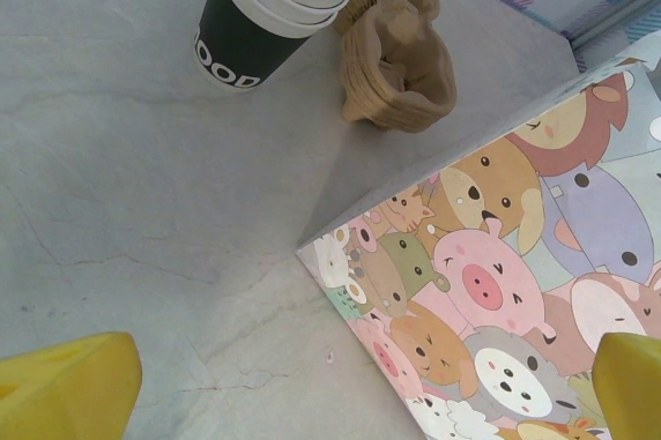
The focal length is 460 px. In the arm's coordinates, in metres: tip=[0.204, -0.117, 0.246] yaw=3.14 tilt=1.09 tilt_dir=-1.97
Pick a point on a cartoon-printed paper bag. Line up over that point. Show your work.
Cartoon-printed paper bag: pixel (481, 277)
Going straight down, the gripper lands at: (128, 407)
Offset right in the image ~ 0.128 m
Offset up in the image ~ 0.057 m
Image right, in the arm's axes = (cos(yaw), sin(yaw)) = (cos(3.14), sin(3.14)) = (-1.000, 0.002)
Image up, in the arm's axes = (-sin(yaw), cos(yaw)) = (-0.002, -1.000)
Move = offset right * image right + offset up * image up = 0.128 * (-1.000, 0.002) + 0.057 * (-0.002, -1.000) = (-0.128, -0.057) m
Target = tip + move = (0.204, -0.117) + (-0.128, -0.057) = (0.076, -0.174) m
Distance to move = sqrt((-0.128)**2 + (-0.057)**2) = 0.140 m
Lined up already (within 0.02 m)? 0.140 >= 0.02, so no
